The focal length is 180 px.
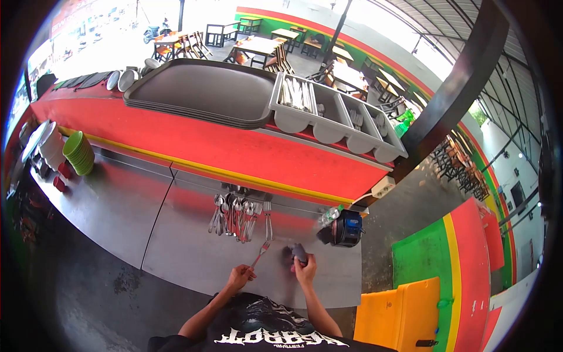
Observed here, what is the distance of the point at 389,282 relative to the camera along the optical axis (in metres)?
1.550

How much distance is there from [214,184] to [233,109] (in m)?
0.449

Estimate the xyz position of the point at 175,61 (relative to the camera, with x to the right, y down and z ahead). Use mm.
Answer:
(-477, -524, 590)

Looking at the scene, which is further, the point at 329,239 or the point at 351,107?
the point at 329,239

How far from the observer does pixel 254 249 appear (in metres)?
0.721

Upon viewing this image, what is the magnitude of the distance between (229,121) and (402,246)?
2.178 metres

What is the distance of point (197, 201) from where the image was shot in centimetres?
77.7

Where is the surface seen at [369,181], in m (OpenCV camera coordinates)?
(0.385, 0.021, 0.702)

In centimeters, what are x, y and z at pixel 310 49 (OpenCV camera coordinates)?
(123.2, -511.5, 583.7)

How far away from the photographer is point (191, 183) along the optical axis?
2.648 ft

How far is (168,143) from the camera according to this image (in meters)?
0.643

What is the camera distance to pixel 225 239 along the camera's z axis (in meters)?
0.694

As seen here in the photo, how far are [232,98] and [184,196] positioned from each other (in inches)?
20.83

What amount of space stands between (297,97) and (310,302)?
668 millimetres

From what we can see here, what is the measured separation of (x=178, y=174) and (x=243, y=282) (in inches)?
22.93

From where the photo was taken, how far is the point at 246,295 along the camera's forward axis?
50.5 centimetres

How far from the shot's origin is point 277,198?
0.851 m

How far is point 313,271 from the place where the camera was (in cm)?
58.3

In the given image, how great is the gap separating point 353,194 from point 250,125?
578mm
